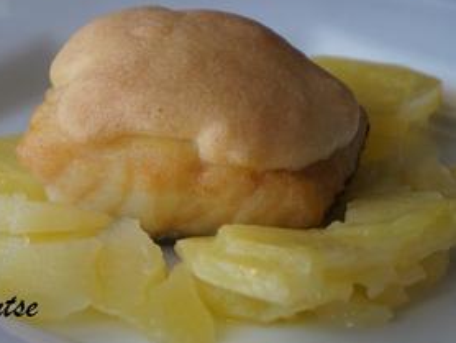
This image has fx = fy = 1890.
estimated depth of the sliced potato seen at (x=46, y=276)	47 cm
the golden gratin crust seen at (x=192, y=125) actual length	8 cm
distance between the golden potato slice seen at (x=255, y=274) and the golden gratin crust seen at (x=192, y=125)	5 cm
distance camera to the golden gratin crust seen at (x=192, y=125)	48 cm
